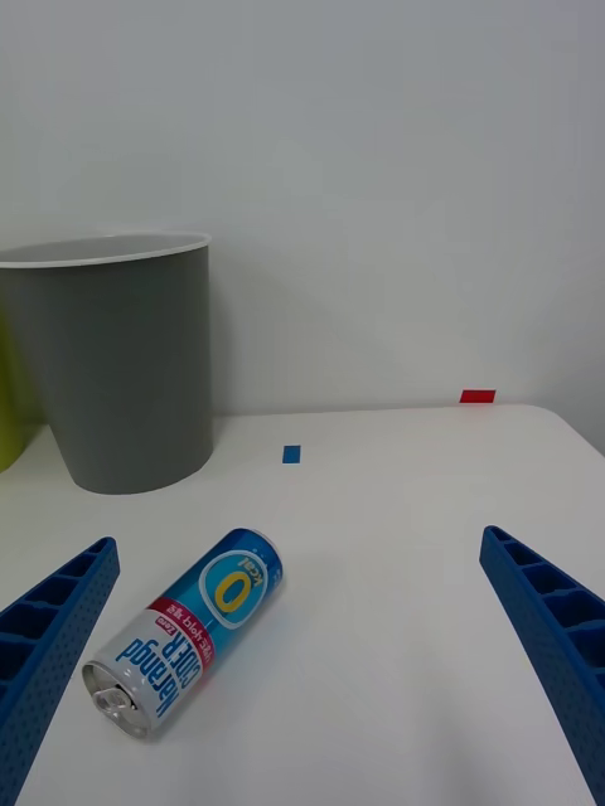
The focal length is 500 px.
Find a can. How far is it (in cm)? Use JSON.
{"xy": [189, 632], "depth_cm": 28.6}
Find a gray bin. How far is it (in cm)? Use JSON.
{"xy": [119, 364], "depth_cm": 42.6}
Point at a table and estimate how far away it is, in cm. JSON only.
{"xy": [378, 707], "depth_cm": 28.8}
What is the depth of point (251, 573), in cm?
33.0
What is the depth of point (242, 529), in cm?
35.9
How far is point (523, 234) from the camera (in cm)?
56.1
